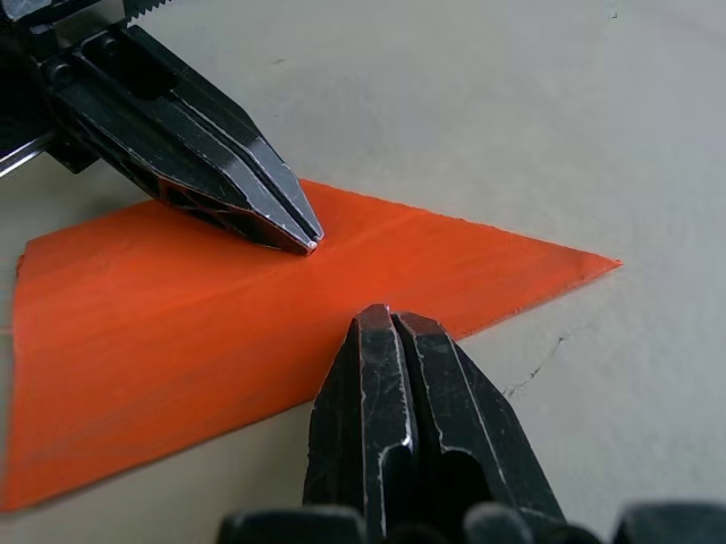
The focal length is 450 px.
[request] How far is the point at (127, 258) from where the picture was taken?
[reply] 4.8 inches
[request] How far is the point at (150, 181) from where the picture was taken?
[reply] 4.4 inches
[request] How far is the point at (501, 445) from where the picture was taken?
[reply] 2.4 inches
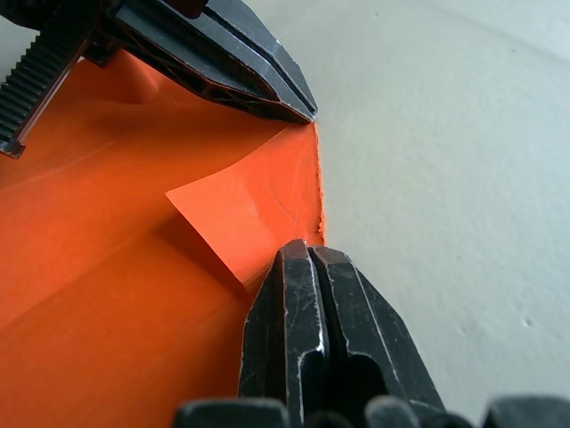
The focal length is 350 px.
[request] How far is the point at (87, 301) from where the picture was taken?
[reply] 3.9 inches
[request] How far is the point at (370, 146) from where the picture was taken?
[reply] 5.0 inches
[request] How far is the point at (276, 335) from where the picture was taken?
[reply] 2.4 inches
